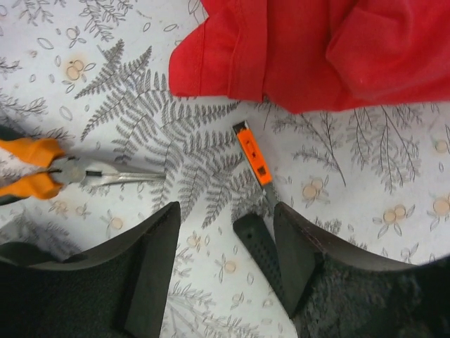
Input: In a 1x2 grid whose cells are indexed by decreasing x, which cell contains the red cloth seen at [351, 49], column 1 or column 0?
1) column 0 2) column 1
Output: 1
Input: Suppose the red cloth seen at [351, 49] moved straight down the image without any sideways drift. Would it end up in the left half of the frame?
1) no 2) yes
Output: 1
